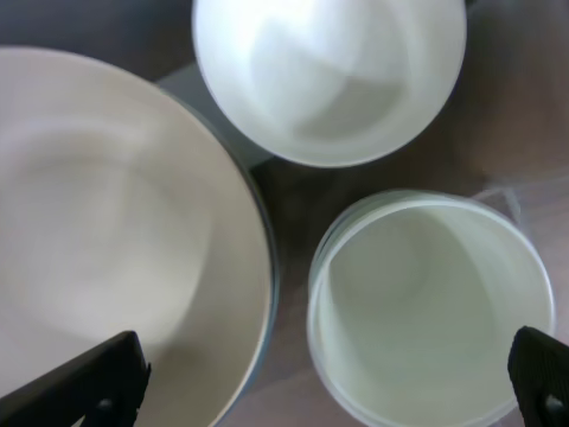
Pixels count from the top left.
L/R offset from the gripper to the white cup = 6 cm to the right
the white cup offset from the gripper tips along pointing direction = 12 cm
